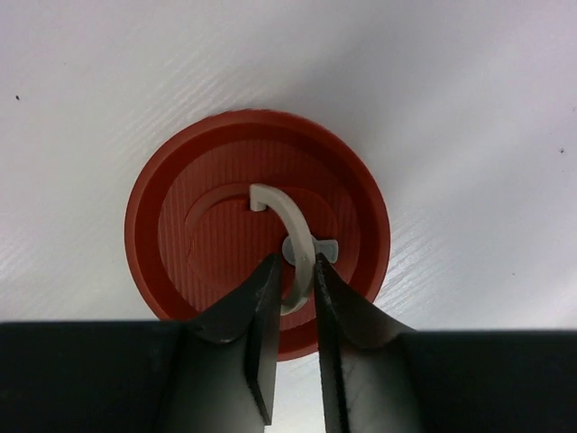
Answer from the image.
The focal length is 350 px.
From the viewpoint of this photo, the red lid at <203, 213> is 0.153 m away.
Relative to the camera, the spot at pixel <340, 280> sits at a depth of 0.112 m.
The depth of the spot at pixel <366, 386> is 0.045 m.
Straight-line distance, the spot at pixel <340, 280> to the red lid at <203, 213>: 0.071 m.
